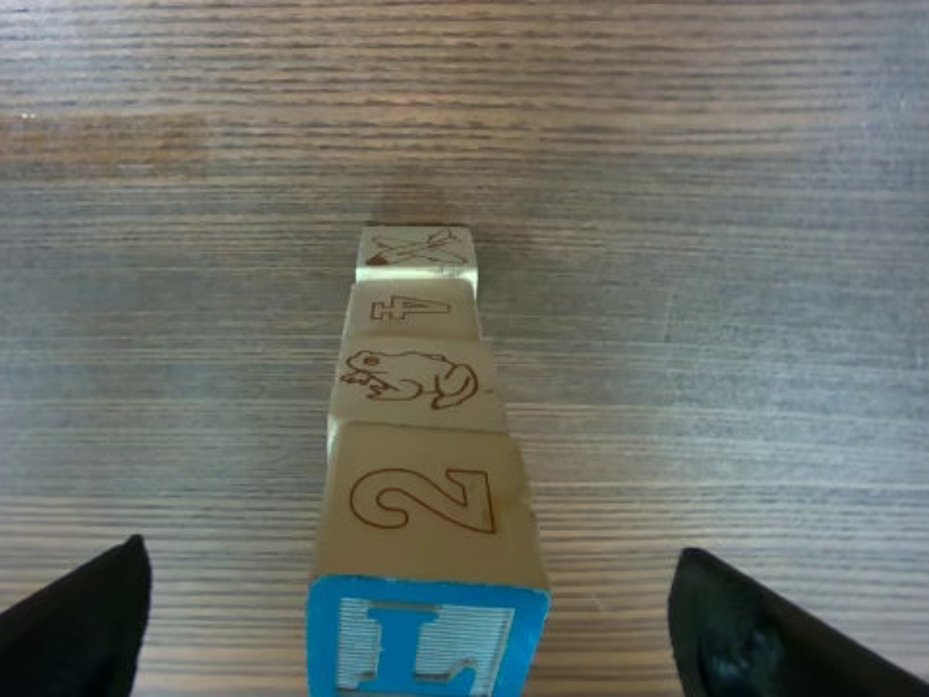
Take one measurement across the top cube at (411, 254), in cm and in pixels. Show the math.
True span ≈ 3.0 cm
Edges: (360, 250), (475, 259)
Span in the image = √((475 − 360)² + (259 − 250)²) = 115 px
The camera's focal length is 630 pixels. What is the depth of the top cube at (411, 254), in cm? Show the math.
Distance from the camera = focal length × true span / span in the image = 630 × 3.0 / 115 = 16.4 cm
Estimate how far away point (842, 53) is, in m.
0.155
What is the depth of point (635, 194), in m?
0.174
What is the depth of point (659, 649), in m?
0.283
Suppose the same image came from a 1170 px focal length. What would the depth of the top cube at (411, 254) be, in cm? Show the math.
Distance from the camera = focal length × true span / span in the image = 1170 × 3.0 / 115 = 30.5 cm
